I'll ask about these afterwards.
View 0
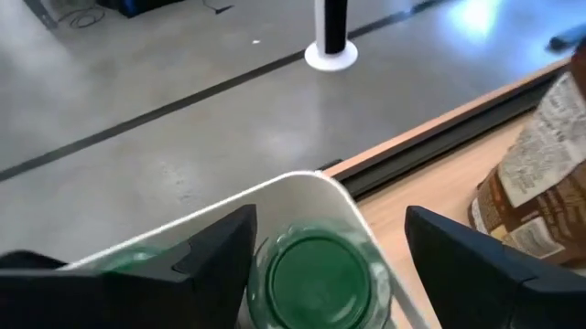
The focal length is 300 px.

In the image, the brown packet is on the right.
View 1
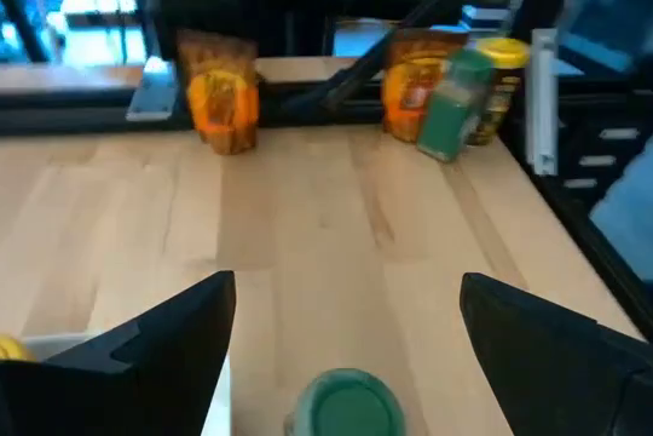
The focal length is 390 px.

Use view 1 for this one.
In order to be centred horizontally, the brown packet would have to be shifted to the right.
